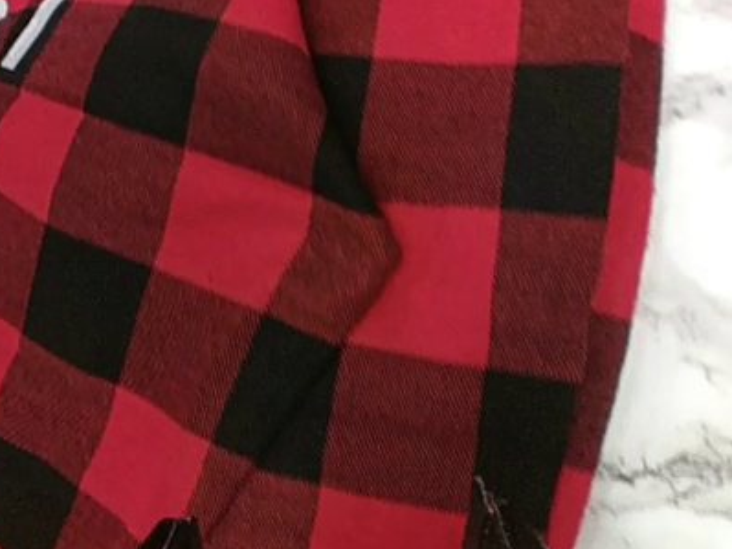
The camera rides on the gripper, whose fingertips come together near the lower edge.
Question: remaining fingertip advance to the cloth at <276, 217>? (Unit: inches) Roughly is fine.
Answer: 3

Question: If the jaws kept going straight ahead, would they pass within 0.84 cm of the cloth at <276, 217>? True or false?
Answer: false

